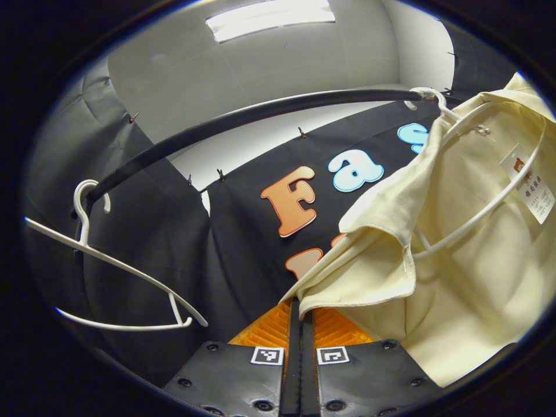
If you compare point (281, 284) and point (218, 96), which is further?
point (218, 96)

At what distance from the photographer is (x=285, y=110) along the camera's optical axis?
13.8cm

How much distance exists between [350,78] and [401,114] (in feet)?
4.83

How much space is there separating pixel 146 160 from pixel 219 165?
113.7cm

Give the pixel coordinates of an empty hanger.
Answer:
[122, 278]

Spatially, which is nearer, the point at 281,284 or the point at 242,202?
the point at 281,284

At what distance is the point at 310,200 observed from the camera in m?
0.77

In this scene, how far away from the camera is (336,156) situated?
79.9 centimetres

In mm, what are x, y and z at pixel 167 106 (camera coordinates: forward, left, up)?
(1043, 896, 889)

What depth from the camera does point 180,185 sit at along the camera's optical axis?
0.78 metres

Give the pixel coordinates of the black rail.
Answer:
[255, 115]

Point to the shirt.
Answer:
[481, 255]

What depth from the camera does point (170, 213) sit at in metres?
0.64

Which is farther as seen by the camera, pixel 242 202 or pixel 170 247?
pixel 242 202

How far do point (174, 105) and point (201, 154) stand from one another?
55.6 centimetres

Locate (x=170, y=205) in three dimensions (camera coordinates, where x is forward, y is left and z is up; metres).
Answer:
(0.649, 0.429, 0.016)

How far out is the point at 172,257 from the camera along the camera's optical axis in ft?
1.80

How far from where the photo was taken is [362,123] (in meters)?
0.81

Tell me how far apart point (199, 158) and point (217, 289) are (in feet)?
3.83

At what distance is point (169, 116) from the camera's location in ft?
3.70
